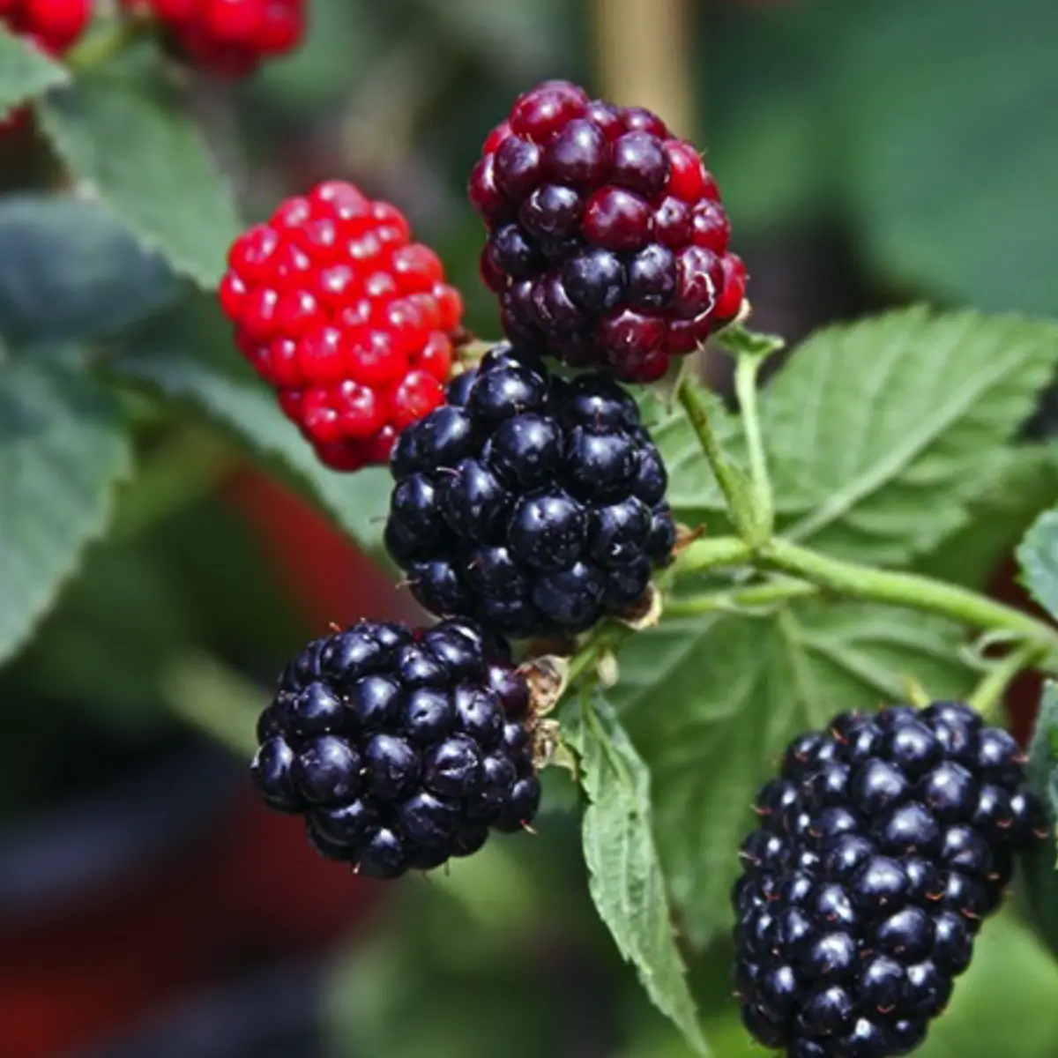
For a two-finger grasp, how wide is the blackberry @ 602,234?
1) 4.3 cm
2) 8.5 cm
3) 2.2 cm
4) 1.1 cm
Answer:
3) 2.2 cm
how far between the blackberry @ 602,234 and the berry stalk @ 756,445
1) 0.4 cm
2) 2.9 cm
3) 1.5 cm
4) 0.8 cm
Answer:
2) 2.9 cm
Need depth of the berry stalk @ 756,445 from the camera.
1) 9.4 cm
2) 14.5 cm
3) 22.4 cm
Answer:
3) 22.4 cm
